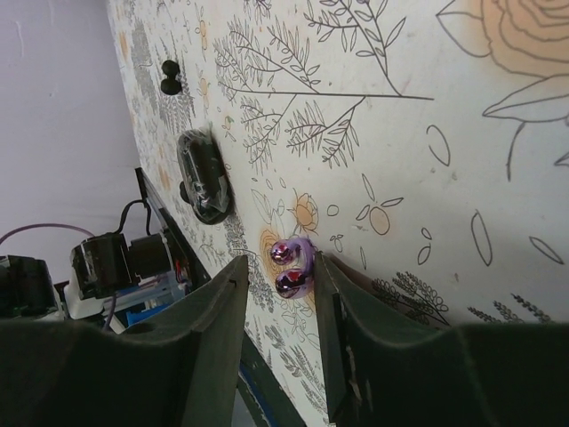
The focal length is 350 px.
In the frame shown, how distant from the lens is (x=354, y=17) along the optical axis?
100 millimetres

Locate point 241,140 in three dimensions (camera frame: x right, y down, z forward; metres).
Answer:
(-0.025, -0.044, 0.200)

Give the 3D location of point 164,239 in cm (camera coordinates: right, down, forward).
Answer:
(-18.1, 3.4, 52.4)

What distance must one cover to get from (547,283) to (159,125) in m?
0.42

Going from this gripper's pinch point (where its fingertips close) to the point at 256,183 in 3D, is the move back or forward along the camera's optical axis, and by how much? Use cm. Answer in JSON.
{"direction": "forward", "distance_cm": 4.7}

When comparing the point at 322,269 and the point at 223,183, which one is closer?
the point at 322,269

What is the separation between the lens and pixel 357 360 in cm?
6.6

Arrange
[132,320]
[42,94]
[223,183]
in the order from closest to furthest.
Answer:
[223,183], [42,94], [132,320]

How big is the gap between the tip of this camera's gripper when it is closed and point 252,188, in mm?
66

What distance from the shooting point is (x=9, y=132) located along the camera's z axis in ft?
2.10

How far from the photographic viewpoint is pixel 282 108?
0.491ft

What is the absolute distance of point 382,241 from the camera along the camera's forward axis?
0.373 ft

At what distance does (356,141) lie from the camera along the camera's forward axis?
113mm

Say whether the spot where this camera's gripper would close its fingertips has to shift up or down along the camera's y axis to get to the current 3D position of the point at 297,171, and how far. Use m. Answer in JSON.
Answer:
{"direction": "up", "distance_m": 0.039}

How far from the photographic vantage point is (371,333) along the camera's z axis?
0.222 ft

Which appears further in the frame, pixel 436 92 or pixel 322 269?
pixel 322 269

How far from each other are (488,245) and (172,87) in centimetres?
26.7

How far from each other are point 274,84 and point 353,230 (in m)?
0.07

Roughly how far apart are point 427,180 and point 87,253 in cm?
48.4

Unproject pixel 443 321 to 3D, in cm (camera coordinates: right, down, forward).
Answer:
(4.5, 3.0, 9.9)

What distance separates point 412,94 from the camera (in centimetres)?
8.9

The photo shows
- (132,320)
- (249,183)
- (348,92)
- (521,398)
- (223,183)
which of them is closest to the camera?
(521,398)

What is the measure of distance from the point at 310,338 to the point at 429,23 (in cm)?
15.1

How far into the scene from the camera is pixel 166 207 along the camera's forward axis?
546 millimetres

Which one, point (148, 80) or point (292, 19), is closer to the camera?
point (292, 19)

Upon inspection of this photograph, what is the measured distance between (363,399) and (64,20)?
795mm

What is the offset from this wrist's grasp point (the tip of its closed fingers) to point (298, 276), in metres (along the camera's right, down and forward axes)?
(0.007, 0.007, 0.006)
